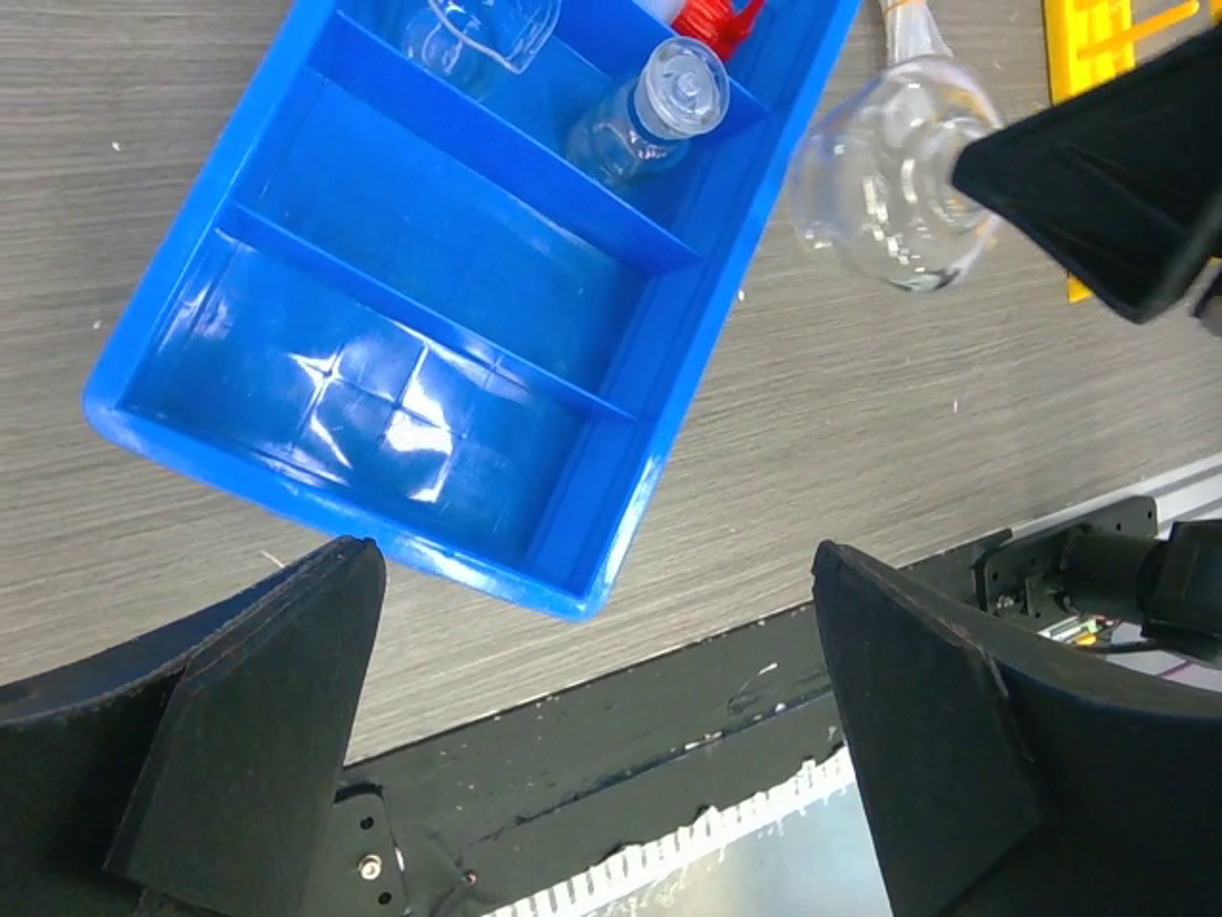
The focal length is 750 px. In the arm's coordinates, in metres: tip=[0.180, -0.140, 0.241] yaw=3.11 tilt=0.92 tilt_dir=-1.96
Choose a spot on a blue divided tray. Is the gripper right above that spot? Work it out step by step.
Blue divided tray: at (401, 333)
Spot straight below the gripper: (402, 487)
Gap right in the image ≈ 0.000 m
Gap up in the image ≈ 0.072 m
Image right, in the arm's axes = (cos(yaw), sin(yaw)) = (cos(3.11), sin(3.11)) = (-1.000, 0.032)
Image up, in the arm's axes = (-sin(yaw), cos(yaw)) = (-0.032, -1.000)
Move = gap right × image right + gap up × image up = 0.000 × (-1.000, 0.032) + 0.072 × (-0.032, -1.000) = (-0.002, -0.072) m
New position = tip + move = (0.180, -0.140) + (-0.002, -0.072) = (0.178, -0.212) m
Distance to move = √((-0.002)² + (-0.072)²) = 0.072 m
Lined up (within 0.02 m)? 0.072 ≥ 0.02, so no
